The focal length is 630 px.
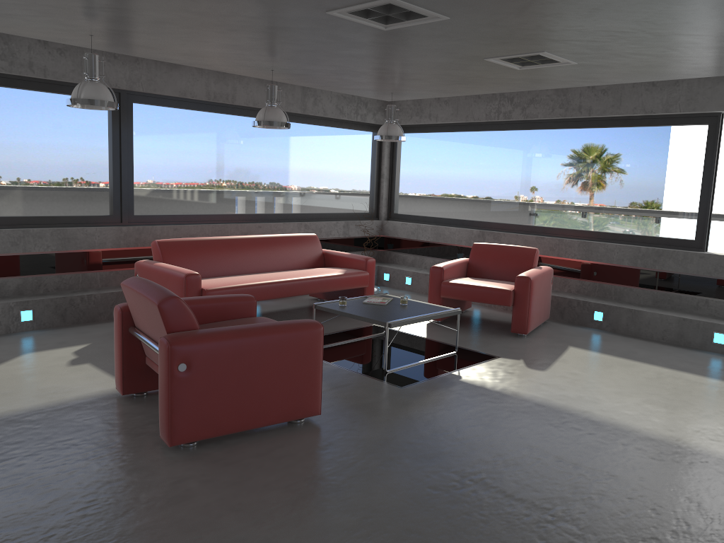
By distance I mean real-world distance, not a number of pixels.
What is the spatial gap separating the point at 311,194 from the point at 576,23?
5.52m

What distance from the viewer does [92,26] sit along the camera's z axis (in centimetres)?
468

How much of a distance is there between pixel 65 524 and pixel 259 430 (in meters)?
1.33

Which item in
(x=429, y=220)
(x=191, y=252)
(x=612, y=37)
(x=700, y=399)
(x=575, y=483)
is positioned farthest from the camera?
(x=429, y=220)

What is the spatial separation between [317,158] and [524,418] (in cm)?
571

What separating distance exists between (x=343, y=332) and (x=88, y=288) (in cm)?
282

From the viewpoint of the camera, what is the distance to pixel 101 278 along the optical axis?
22.6 feet

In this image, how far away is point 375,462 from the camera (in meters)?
3.59

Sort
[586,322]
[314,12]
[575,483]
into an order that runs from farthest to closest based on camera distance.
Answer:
[586,322]
[314,12]
[575,483]

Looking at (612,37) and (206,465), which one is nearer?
(206,465)

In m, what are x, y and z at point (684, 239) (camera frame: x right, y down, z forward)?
(3.63, -0.36, 7.05)

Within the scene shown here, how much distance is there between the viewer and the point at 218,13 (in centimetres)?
415

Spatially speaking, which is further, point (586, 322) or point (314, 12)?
point (586, 322)

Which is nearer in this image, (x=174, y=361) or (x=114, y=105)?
(x=174, y=361)

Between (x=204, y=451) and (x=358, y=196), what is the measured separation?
6601mm

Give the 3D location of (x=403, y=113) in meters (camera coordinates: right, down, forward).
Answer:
(0.63, -2.41, 9.56)

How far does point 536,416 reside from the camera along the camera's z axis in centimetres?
441

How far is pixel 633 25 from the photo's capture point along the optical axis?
401cm

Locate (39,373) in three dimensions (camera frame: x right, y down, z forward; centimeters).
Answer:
(-250, 79, 487)

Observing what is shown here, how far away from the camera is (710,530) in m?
3.00

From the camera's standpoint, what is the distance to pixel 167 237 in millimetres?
7405

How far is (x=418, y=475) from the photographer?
11.3ft

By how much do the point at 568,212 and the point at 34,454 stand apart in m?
6.60
